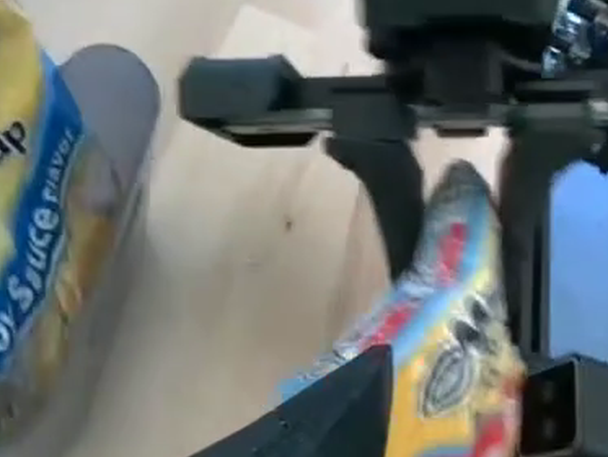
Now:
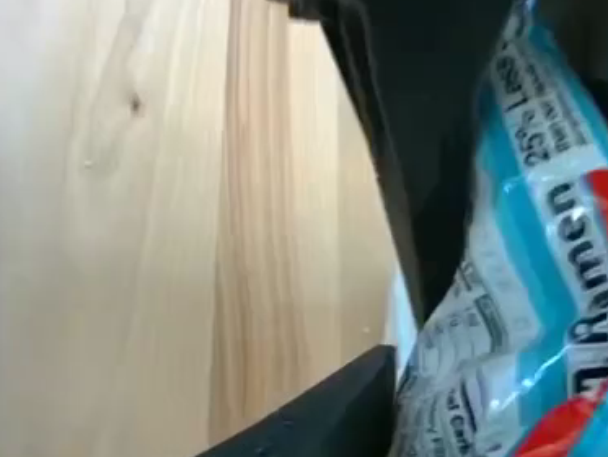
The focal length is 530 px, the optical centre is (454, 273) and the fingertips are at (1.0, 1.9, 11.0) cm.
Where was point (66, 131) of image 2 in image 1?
[243, 241]
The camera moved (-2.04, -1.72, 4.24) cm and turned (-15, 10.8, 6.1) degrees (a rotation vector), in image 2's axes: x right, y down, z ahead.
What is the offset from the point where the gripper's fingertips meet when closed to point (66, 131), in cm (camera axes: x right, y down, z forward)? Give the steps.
In image 1: (243, 241)
Lens distortion: small, but the shift is too small to rely on once the turn is undone
Estimated depth ≈ 17.4 cm
Right of the camera ≈ -12.9 cm
Down from the camera ≈ -4.7 cm
From the fingertips = (right, down, depth) − fingertips = (-12.9, -4.7, 17.4) − (1.0, 1.9, 11.0) = (-13.9, -6.6, 6.4) cm
Between the fingers? no
